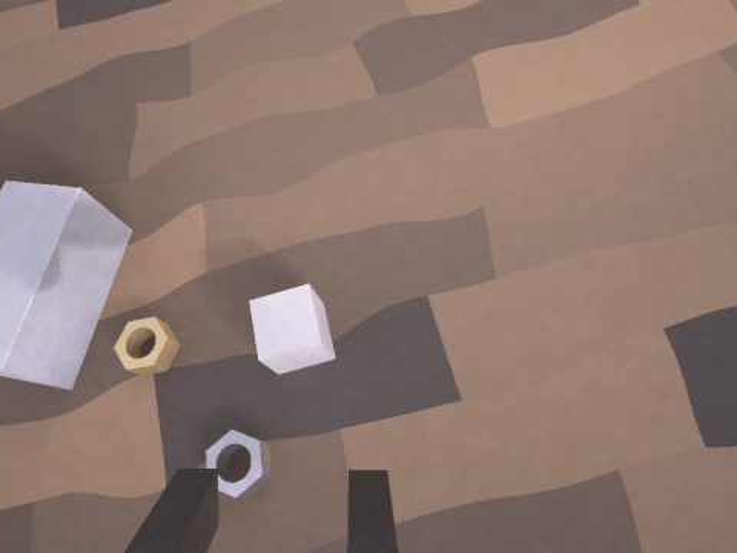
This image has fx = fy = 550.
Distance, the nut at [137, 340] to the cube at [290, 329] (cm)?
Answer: 9.5 cm
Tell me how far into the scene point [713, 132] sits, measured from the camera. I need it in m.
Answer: 0.282 m
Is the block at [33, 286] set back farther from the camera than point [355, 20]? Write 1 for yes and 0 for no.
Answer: 0
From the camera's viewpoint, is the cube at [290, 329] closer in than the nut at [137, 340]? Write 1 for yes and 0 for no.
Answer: 1
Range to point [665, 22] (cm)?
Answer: 31.3 cm
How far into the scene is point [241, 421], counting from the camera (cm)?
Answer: 26.5 cm
